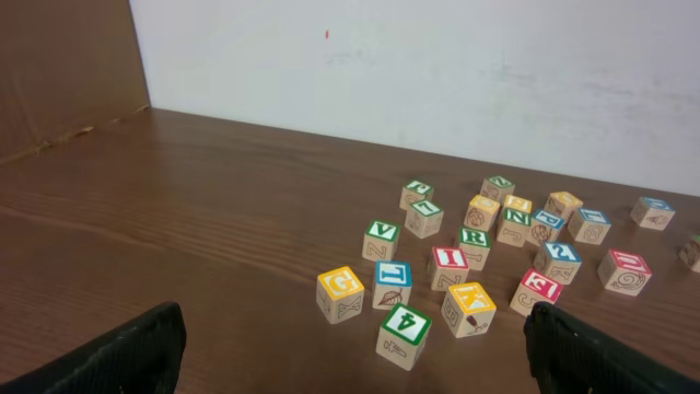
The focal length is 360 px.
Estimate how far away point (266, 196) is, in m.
0.449
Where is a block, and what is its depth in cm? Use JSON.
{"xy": [405, 328], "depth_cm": 25.9}
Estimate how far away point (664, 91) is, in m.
0.497
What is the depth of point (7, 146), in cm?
47.0
